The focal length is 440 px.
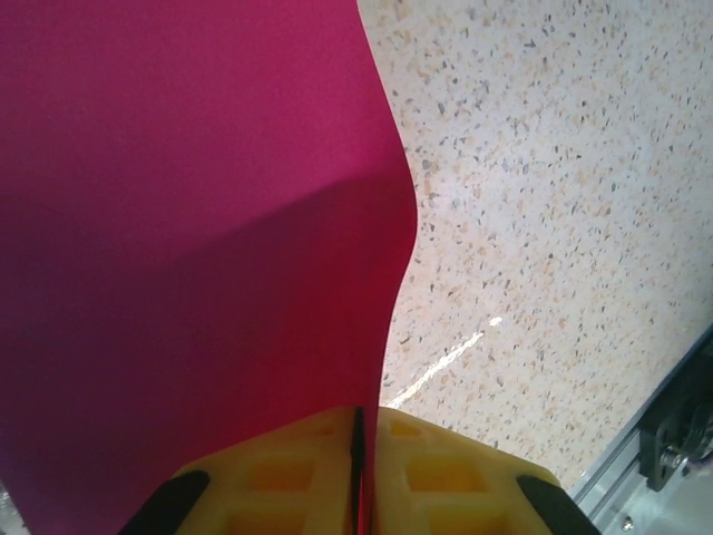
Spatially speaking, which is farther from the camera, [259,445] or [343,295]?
[343,295]

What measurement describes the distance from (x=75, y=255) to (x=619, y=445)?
11.73 inches

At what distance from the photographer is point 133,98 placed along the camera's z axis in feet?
0.260

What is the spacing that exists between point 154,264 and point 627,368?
248 mm

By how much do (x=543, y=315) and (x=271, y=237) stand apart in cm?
12.4

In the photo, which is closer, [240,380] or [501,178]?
[240,380]

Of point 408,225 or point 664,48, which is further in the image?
point 664,48

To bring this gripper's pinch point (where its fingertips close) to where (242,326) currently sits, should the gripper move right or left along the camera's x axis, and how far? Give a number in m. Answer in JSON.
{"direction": "left", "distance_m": 0.028}

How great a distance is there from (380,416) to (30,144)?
0.253 ft

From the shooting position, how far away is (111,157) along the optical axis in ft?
0.261

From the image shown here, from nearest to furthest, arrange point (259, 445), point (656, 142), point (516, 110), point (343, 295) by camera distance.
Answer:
point (259, 445), point (343, 295), point (516, 110), point (656, 142)

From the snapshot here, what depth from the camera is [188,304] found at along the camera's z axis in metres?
0.094

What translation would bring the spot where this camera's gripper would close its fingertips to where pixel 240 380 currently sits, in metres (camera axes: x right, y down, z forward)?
(-0.029, -0.007, 0.012)

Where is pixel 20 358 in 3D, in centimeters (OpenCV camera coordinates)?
(-6.2, 1.7, 7.9)

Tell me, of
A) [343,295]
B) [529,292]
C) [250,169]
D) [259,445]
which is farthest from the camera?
[529,292]

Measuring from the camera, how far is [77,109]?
7.5 centimetres

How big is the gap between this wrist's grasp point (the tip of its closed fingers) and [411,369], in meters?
0.048

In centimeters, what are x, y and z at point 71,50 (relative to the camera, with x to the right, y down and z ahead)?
(-4.8, -3.7, 7.3)

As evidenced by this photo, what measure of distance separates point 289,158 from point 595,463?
0.815 feet

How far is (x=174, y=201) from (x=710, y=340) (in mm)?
365

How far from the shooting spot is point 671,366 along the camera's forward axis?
0.902 feet

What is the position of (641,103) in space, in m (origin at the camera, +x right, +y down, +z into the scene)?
(0.119, -0.068, 0.179)

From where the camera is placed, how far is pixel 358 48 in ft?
0.334

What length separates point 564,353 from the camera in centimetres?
19.2

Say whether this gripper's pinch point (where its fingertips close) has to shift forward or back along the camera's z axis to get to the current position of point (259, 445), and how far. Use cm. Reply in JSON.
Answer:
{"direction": "back", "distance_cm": 2.3}

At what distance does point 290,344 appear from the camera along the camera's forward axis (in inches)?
4.34

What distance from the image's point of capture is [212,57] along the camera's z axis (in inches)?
3.34
